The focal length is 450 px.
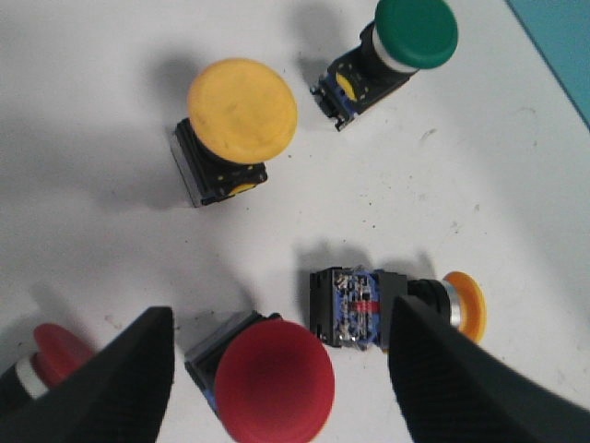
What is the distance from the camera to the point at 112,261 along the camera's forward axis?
0.681 ft

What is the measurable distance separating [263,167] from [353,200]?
0.074 m

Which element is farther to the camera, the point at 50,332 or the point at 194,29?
the point at 194,29

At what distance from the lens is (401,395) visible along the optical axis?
104 millimetres

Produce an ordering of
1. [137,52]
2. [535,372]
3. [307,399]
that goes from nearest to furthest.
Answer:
1. [307,399]
2. [137,52]
3. [535,372]

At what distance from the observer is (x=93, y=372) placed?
0.255 feet

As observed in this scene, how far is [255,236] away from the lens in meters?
0.228

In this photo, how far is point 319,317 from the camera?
0.215 metres

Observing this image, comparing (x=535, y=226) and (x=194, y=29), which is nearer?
(x=194, y=29)

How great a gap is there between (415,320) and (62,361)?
0.414ft

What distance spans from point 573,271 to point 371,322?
161 mm

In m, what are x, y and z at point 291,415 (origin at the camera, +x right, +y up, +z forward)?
(-0.001, -0.060, 0.127)

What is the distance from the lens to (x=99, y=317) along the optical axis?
202mm

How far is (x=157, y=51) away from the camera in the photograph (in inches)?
9.12

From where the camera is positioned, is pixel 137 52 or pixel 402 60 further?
pixel 137 52

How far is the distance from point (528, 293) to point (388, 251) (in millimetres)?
95

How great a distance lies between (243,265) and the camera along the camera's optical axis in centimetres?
22.4

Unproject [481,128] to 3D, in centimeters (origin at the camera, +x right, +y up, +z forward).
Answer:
(11.7, 4.5, 28.5)

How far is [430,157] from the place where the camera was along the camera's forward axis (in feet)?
0.882

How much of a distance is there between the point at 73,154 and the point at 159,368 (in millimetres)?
144

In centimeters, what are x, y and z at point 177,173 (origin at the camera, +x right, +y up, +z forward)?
(-5.8, 1.4, 22.1)

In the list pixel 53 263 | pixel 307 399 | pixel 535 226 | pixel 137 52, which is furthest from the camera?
pixel 535 226

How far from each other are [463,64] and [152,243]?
8.62 inches
